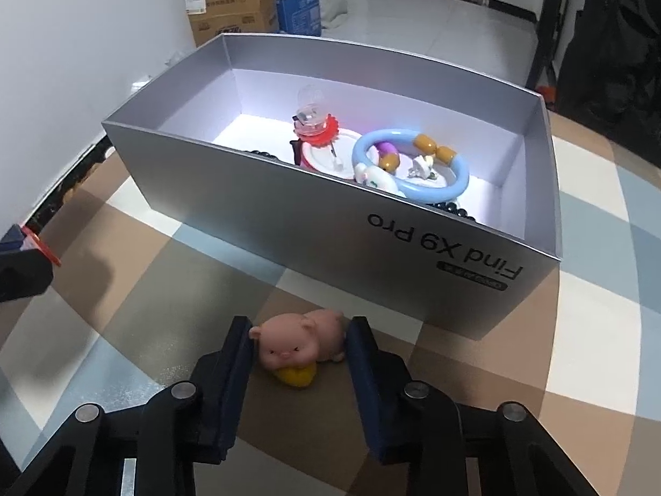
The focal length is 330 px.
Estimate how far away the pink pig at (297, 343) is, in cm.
11.0
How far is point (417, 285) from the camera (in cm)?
10.6
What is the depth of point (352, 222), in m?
0.097
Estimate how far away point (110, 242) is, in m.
0.163
